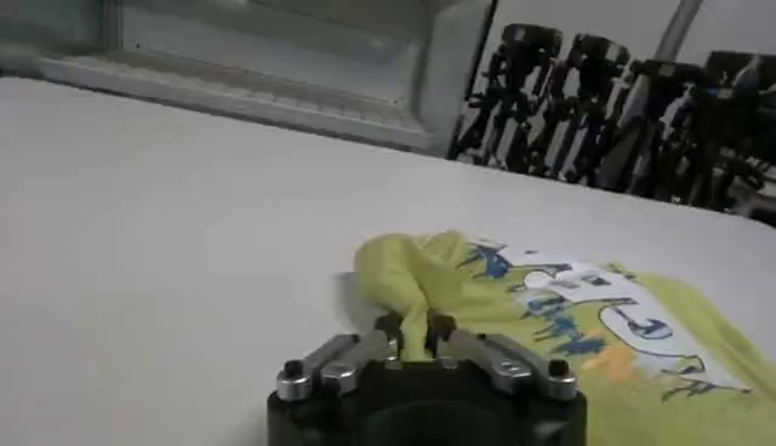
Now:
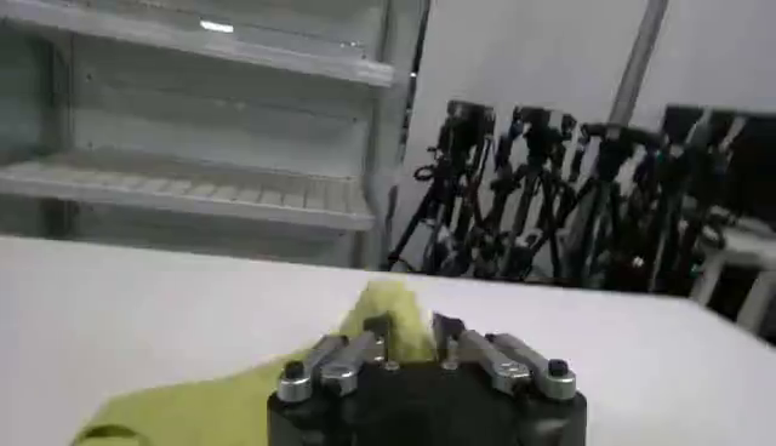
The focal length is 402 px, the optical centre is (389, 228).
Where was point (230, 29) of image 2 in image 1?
out of view
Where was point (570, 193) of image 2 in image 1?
[611, 132]
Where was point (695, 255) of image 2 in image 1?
[728, 198]
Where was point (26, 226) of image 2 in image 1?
hidden
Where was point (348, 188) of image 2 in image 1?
[398, 110]
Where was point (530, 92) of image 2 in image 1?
[578, 27]
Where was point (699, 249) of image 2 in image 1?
[731, 193]
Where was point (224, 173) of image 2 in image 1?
[278, 85]
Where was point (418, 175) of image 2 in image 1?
[470, 102]
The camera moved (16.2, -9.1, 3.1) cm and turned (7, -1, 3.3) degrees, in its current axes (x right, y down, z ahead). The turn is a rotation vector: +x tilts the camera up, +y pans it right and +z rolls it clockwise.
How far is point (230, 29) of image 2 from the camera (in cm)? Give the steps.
In image 1: out of view, so can't triangulate
Depth by eye ≈ 118.0 cm
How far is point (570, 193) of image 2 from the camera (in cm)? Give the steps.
In image 1: (611, 132)
Lens distortion: small
Without the rotation = (611, 132) rotated by (-7, 1, -3.3) degrees = (611, 169)
Parallax in x = 611 - 570 = 41 px
Pixels from centre = 611 - 389 = 222 px
Depth = (focal length · move right - pixels from centre · move ahead) / parallax = (402 · 16.2 - 222 · 3.1) / 41 = (6512.4 - 688.2) / 41 = 5824.2 / 41 = 142.1 cm
